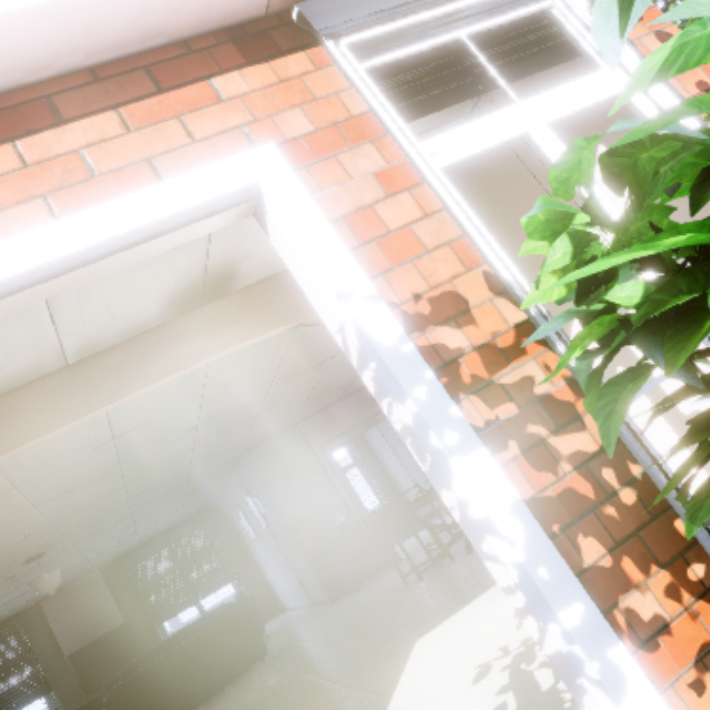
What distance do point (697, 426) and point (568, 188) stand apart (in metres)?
0.67

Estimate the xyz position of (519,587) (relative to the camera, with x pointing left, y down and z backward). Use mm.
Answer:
(-483, 710, -1879)

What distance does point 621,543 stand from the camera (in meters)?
1.98

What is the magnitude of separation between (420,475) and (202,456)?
6371mm

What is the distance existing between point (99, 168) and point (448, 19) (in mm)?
1693

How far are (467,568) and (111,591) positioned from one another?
8.99 metres

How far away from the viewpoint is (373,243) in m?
2.20

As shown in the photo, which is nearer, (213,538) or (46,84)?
(46,84)

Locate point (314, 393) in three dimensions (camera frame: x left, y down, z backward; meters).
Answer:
(0.66, 0.62, -9.14)

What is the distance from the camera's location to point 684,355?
1287 millimetres

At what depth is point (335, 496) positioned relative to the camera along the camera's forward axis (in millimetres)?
10043

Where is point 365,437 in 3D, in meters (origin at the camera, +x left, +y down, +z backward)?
(-0.18, 2.08, -15.01)

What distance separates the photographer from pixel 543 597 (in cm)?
180

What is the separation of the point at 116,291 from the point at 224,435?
501cm

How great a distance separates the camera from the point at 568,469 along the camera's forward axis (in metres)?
2.04

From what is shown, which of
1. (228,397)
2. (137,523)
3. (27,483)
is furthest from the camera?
(137,523)

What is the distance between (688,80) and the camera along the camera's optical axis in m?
3.07

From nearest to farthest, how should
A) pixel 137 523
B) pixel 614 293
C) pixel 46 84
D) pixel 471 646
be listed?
pixel 614 293 → pixel 46 84 → pixel 471 646 → pixel 137 523

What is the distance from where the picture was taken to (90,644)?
1085 centimetres

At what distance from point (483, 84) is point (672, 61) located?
1113 mm

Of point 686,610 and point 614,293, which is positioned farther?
point 686,610

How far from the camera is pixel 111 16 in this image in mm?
2070

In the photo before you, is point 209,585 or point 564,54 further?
point 209,585
